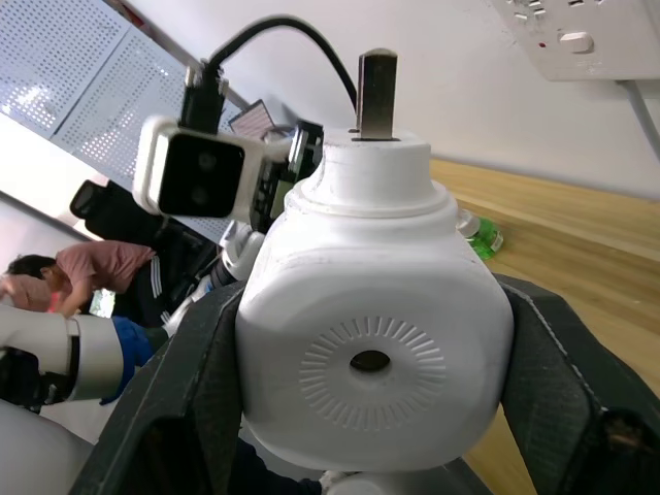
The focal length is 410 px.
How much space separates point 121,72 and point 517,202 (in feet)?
3.38

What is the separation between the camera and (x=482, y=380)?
81mm

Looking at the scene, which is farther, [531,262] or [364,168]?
[531,262]

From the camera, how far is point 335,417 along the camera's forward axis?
86mm

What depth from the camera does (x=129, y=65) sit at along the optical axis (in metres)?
1.03

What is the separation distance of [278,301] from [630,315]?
0.35 m

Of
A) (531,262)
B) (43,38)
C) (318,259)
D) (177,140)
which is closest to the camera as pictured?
(318,259)

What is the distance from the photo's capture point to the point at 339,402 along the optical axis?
0.09m

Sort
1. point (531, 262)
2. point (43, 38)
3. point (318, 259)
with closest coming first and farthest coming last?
point (318, 259)
point (531, 262)
point (43, 38)

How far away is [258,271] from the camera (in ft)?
0.28

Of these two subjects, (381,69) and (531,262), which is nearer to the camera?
(381,69)

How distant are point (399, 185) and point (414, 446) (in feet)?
0.19

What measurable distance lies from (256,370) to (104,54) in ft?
3.94

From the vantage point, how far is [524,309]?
0.264 ft

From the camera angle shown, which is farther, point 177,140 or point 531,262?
point 531,262

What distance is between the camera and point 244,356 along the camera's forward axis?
0.264 ft

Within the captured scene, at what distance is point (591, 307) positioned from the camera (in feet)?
1.13

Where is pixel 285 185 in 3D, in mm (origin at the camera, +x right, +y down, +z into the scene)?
(-23, -29, 198)

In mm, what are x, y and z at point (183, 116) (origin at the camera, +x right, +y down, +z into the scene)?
(-72, -62, 193)

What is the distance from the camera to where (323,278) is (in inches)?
2.87

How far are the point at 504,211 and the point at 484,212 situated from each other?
0.094ft

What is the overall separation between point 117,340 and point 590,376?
0.36 metres

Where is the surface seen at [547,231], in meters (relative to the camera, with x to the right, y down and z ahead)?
(0.226, -0.014, 0.420)
